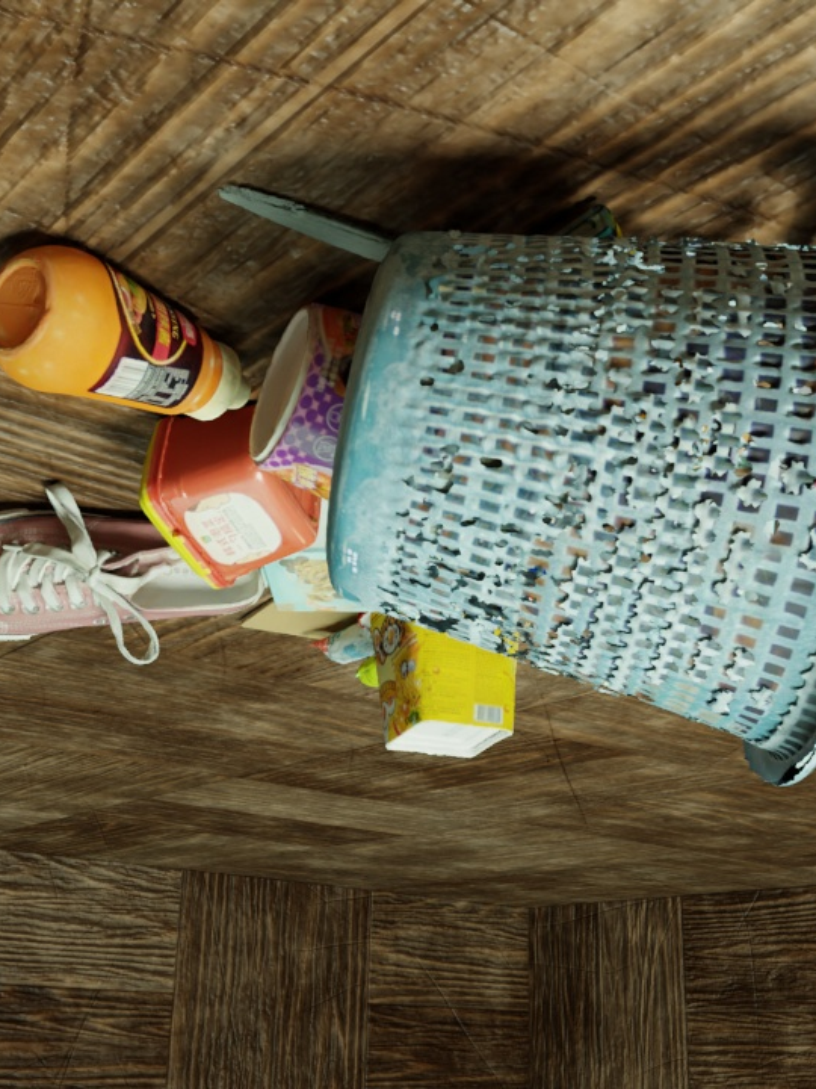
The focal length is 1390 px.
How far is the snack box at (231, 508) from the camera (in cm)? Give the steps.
Opposite edges: (165, 417), (271, 562)
Physical size ≈ 10.3 cm
Apparent size = √((271 − 165)² + (562 − 417)²) = 180 px
Depth = focal length × physical size / apparent size = 1390 × 10.3 / 180 = 79.5 cm
